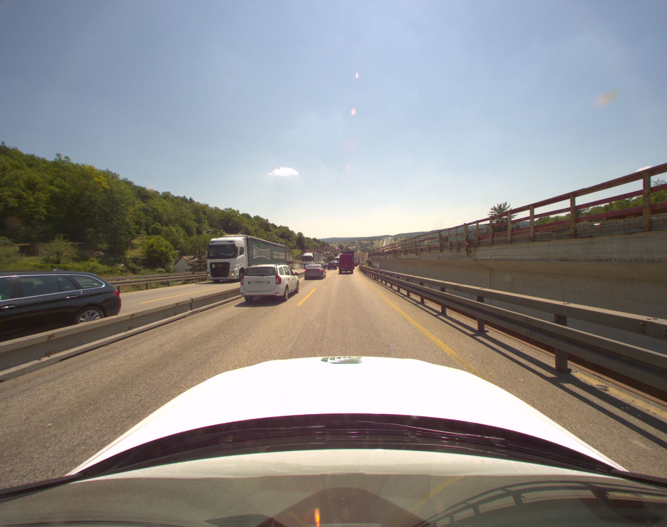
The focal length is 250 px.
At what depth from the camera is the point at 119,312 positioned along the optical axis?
6.22 metres

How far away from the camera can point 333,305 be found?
907 centimetres

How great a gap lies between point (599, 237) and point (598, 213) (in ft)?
2.41

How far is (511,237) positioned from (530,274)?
2118 millimetres

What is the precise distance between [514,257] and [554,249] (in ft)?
7.18

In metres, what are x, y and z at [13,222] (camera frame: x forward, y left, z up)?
(61.72, 80.35, 9.52)

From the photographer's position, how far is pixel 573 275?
9.83m

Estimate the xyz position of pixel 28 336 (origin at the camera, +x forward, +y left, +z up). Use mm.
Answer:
(3655, 4539, -1082)

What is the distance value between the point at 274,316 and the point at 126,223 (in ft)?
256

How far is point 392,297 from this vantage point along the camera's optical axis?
10960 mm

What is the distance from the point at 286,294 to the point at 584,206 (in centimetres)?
1097

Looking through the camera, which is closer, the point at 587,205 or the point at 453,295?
the point at 453,295

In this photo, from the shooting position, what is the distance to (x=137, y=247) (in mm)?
65713

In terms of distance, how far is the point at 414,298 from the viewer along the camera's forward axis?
1073cm

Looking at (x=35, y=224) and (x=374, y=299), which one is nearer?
(x=374, y=299)

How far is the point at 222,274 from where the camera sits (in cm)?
2078

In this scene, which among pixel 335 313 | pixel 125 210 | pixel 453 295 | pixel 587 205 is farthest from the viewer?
pixel 125 210

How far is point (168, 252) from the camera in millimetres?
69911

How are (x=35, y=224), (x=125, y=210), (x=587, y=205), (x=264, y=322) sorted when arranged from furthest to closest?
(x=125, y=210), (x=35, y=224), (x=587, y=205), (x=264, y=322)

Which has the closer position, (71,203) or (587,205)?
(587,205)

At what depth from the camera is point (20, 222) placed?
2274 inches

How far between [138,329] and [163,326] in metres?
0.72

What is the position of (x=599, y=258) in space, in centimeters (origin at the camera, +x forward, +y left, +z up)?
(792, -829, 10)
